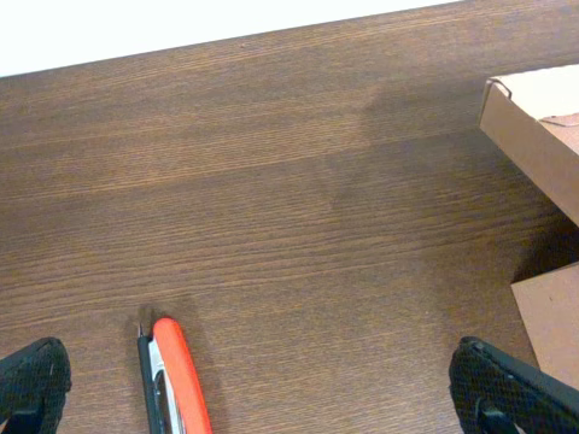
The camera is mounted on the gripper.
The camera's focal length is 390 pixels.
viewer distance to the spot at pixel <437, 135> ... 36.2 cm
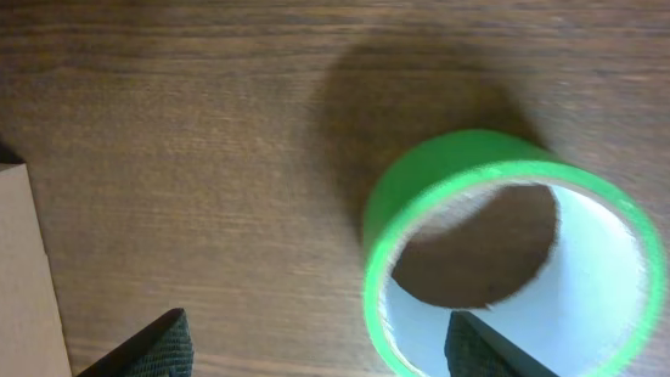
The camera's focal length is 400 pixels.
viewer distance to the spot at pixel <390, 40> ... 14.8 cm
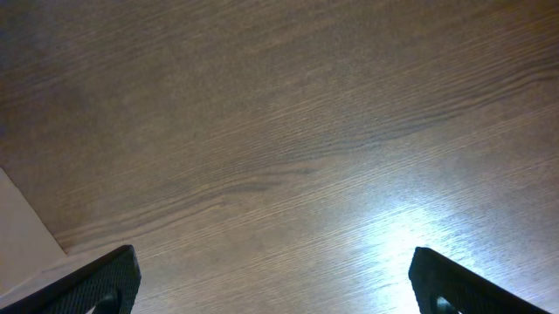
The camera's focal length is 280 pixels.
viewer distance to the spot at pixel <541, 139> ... 29.9 cm
